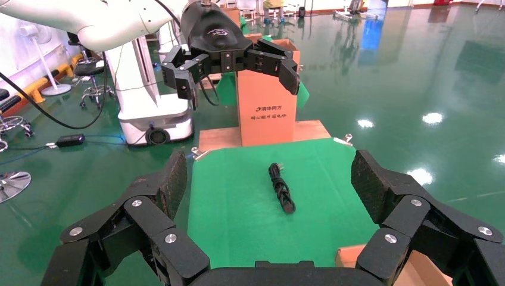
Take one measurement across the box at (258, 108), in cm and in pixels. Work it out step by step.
True span ≈ 36.0 cm
Opposite edges: (238, 108), (296, 108)
Span in the image = 296 - 238 = 58 px
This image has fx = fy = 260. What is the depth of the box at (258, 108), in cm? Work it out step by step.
Depth = focal length × true span / span in the image = 260 × 36.0 / 58 = 161.4 cm
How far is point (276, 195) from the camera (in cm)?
77.7
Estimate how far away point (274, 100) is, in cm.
157.7
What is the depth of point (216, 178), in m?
0.851
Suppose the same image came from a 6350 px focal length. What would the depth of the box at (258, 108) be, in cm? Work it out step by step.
Depth = focal length × true span / span in the image = 6350 × 36.0 / 58 = 3941.4 cm
